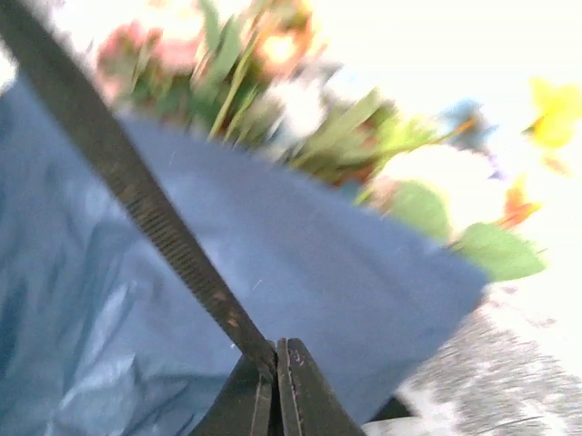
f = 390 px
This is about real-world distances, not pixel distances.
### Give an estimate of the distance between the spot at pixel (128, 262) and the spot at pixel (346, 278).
0.11 m

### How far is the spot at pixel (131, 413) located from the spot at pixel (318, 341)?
0.09 m

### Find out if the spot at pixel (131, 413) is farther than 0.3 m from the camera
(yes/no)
No

